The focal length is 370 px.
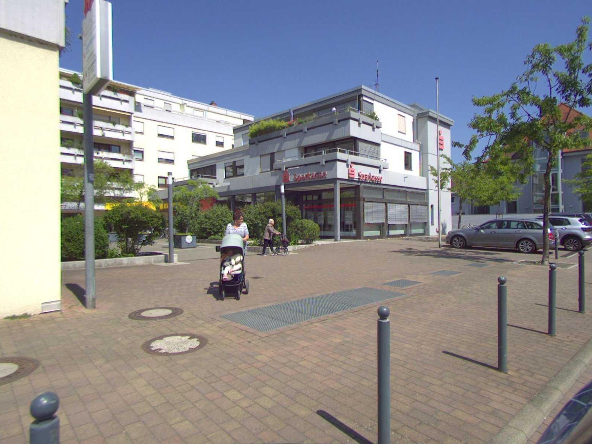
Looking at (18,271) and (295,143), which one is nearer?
(18,271)

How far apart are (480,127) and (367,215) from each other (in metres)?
10.1

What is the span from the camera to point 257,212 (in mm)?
17073

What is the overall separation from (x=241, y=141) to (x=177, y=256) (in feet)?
66.0

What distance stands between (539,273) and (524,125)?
472cm

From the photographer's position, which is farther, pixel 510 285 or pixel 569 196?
pixel 569 196

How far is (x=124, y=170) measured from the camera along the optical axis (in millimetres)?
35205

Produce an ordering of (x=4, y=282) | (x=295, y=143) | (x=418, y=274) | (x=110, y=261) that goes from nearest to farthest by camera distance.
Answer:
1. (x=4, y=282)
2. (x=418, y=274)
3. (x=110, y=261)
4. (x=295, y=143)

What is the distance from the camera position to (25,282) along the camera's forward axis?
5.21 m

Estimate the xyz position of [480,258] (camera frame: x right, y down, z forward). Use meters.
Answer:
(6.63, 1.27, 13.43)

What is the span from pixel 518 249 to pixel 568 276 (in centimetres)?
764

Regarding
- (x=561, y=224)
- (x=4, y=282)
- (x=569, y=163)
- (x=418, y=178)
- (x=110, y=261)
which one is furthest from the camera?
(x=569, y=163)

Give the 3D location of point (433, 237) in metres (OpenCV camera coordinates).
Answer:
(9.15, 0.97, 24.72)

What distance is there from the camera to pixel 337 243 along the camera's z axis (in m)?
18.8

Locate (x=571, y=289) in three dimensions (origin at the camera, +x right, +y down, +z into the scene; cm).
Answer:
(581, 137, 790)

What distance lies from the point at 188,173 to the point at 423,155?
2193 centimetres

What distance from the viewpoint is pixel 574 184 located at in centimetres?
2741

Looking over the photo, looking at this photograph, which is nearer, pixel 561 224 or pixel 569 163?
pixel 561 224

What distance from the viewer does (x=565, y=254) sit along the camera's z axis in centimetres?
1506

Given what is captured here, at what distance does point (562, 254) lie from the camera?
1519cm

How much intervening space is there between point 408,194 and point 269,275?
1966 cm

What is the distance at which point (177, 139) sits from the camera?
40936mm

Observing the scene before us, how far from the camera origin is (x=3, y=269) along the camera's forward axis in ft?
16.5
